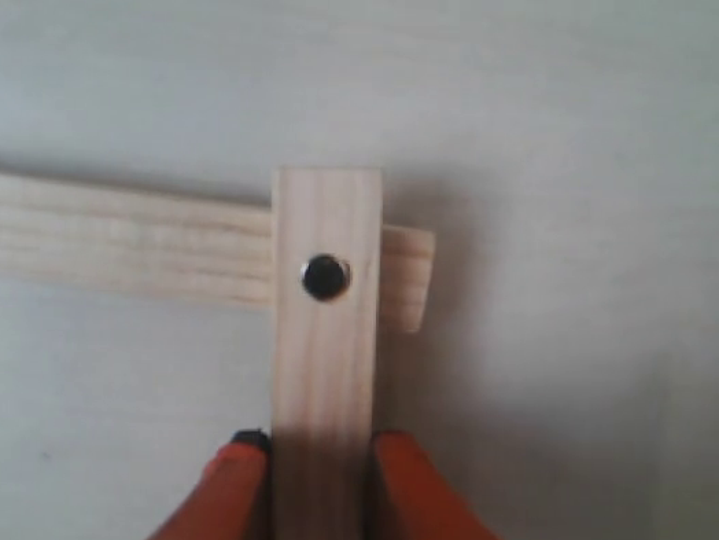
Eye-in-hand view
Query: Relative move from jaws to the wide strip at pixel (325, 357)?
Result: 0.0 inches to the right, 1.1 inches up and 0.2 inches back, gripper frame.
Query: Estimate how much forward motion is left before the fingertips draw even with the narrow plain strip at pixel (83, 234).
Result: 0.7 inches from the fingertips.
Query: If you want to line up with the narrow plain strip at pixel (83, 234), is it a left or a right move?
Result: Left for the narrow plain strip at pixel (83, 234).
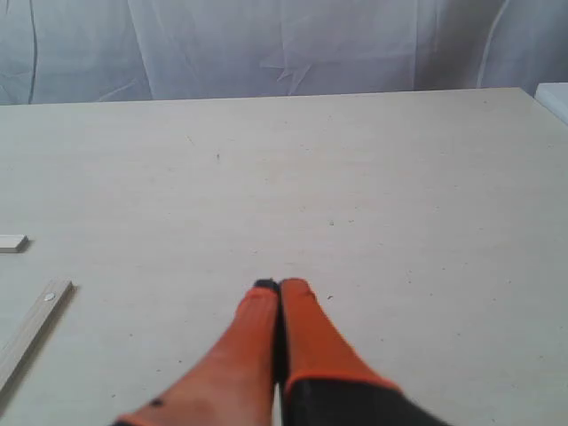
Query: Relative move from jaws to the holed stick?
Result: 7.2 inches to the left, 5.4 inches down and 6.8 inches forward, gripper frame.
